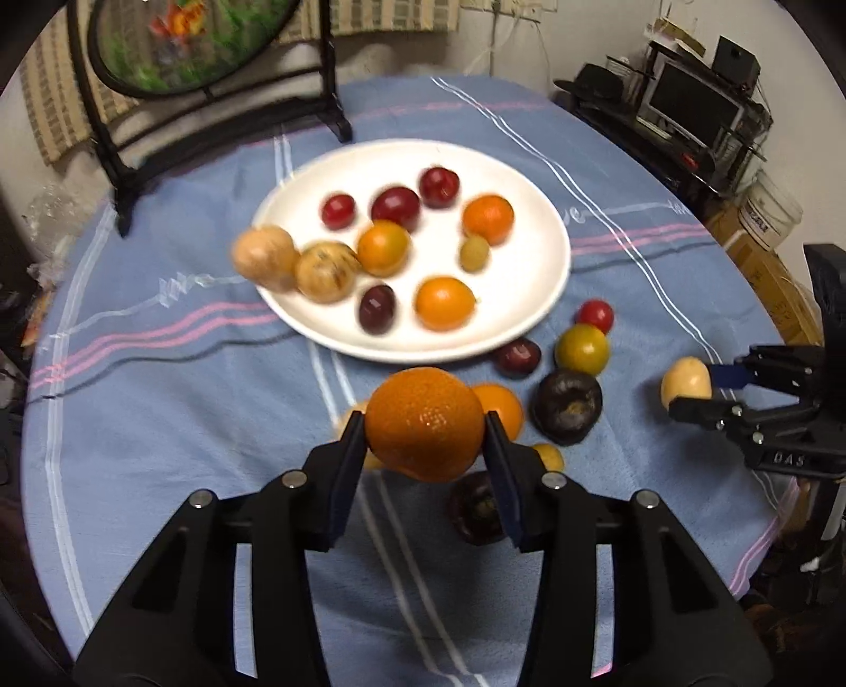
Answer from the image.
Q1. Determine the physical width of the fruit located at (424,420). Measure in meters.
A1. 0.041

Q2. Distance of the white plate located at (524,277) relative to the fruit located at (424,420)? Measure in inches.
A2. 7.0

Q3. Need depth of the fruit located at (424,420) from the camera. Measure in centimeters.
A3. 10.0

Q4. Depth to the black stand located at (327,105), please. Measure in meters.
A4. 0.368

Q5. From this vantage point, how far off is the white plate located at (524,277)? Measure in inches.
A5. 9.6

